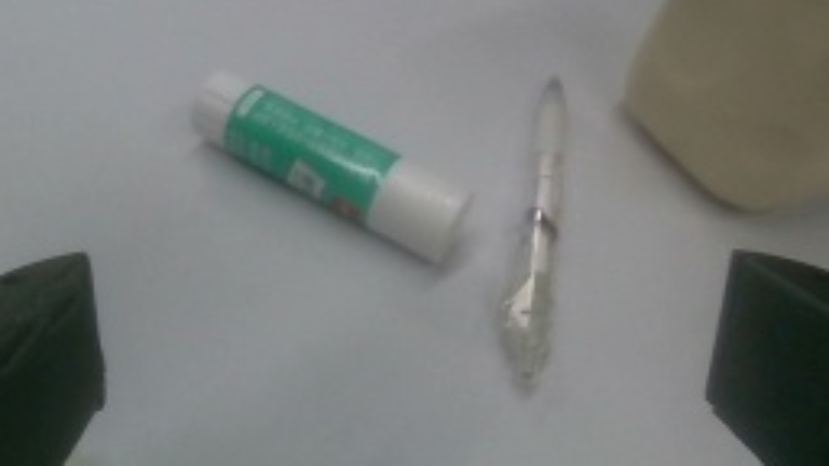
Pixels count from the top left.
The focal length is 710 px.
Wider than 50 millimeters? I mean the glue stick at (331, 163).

Nope.

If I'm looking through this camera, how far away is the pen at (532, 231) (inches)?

9.1 inches.

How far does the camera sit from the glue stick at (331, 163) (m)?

0.221 meters.

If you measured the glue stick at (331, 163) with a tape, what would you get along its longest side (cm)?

9.7 centimeters.

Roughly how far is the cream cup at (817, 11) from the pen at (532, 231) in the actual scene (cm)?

10.4 centimeters.

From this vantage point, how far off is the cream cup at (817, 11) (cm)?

20.4 centimeters.

